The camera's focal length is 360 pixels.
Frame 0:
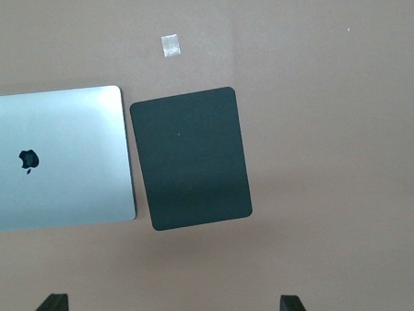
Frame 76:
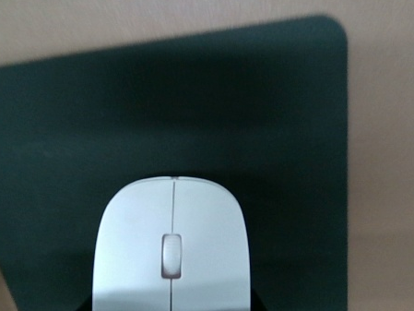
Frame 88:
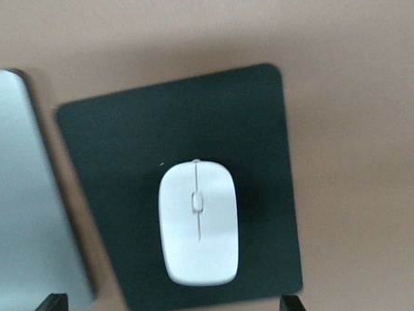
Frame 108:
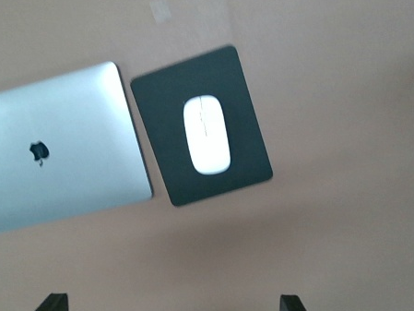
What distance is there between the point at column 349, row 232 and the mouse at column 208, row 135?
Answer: Looks like 26.3 centimetres.
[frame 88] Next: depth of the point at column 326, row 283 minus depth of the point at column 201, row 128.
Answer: 5.6 centimetres farther.
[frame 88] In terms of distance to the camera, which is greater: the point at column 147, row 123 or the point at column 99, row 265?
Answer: My answer is the point at column 99, row 265.
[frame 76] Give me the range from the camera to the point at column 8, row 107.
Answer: Maybe 13.9 centimetres.
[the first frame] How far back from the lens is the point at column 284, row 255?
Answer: 58.7 centimetres or so.
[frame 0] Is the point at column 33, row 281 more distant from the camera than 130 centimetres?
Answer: No.
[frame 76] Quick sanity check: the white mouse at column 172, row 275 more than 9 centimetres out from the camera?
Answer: Yes.
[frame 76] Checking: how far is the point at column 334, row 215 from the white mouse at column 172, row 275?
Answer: About 7.5 centimetres apart.
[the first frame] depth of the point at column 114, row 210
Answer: Somewhere near 56.0 centimetres.
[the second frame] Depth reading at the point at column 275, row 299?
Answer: 17.0 centimetres or so.
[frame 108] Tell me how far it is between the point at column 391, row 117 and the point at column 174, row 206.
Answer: My estimate is 34.5 centimetres.
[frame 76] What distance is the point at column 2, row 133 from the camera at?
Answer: Around 14.3 centimetres.
